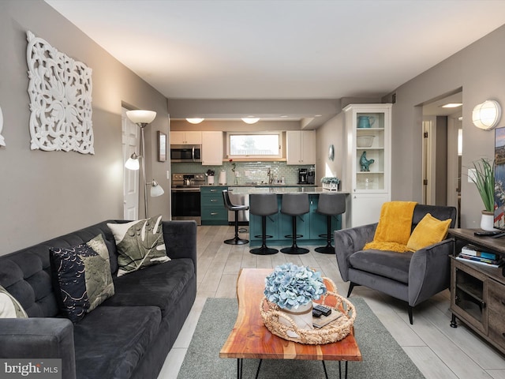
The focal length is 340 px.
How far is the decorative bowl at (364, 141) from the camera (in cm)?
570.3
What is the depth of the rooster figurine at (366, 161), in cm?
568.4
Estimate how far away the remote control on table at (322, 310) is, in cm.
198.4
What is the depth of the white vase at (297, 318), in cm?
174.1
